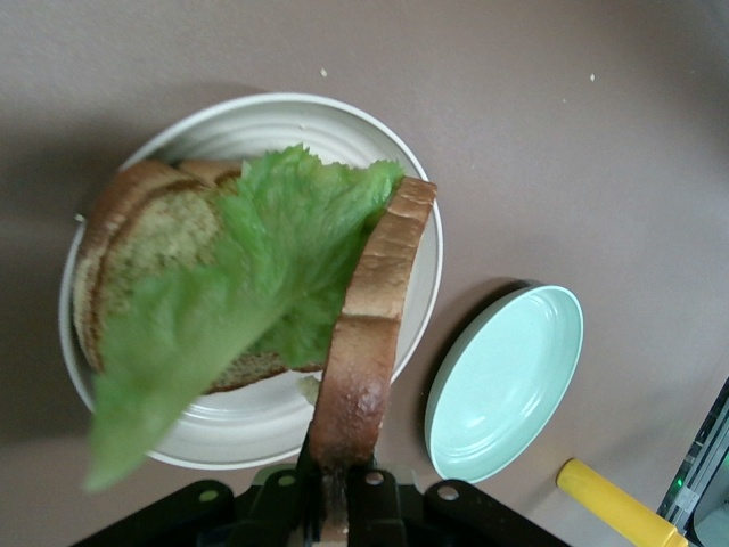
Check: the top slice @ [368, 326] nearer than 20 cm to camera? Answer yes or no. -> yes
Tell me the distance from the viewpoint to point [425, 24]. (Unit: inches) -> 9.6 in
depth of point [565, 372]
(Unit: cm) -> 45.0 cm
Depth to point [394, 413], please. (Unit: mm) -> 351 mm
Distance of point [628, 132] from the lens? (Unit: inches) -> 15.9 in
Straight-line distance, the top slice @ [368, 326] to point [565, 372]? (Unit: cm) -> 39.4 cm
